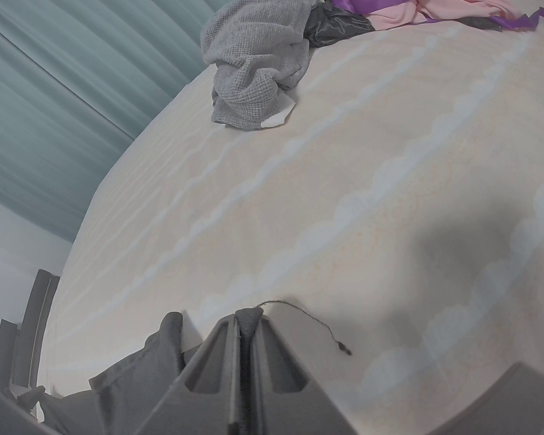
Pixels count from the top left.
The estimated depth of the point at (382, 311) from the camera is 0.082 m.
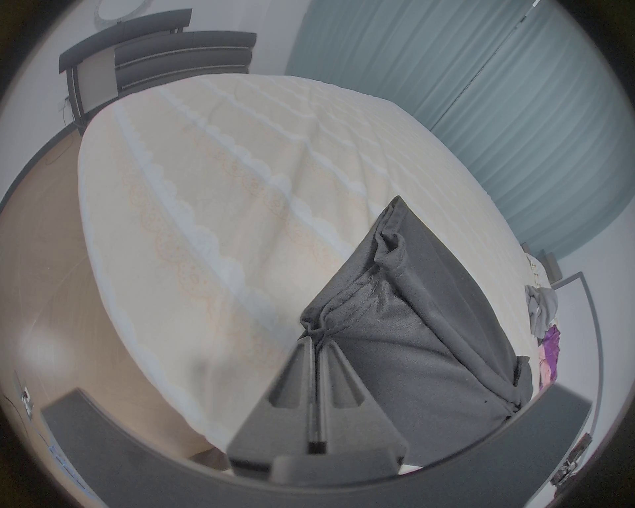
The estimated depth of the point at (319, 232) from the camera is 0.137 m.
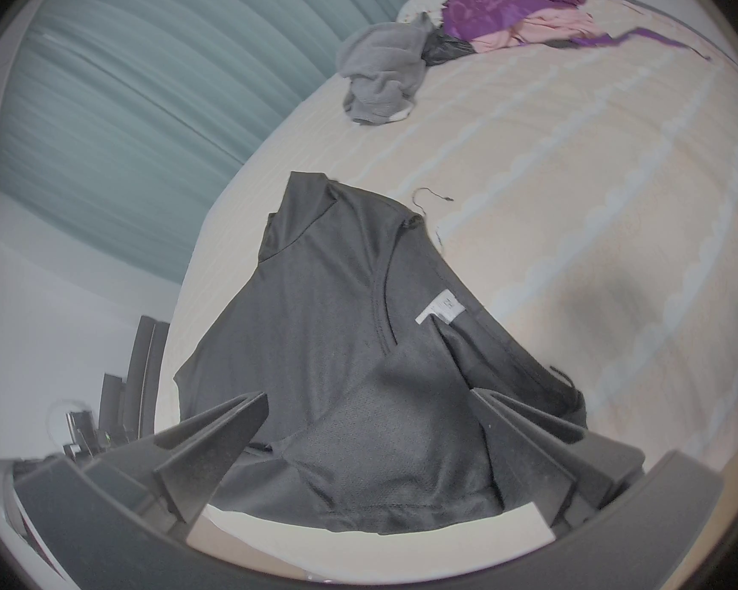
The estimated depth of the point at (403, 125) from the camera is 0.253 m.
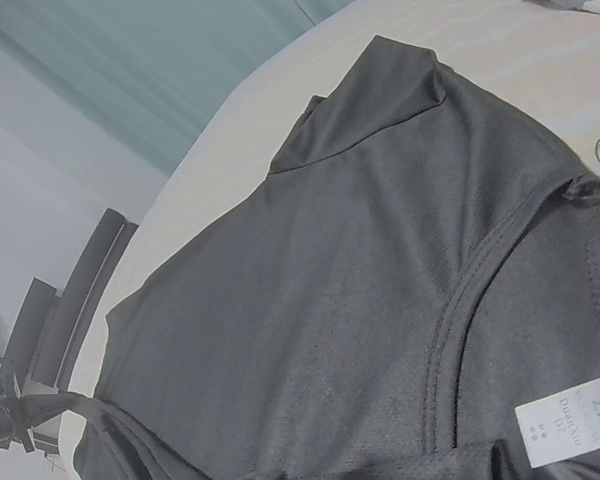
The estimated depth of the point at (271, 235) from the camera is 0.242 m.
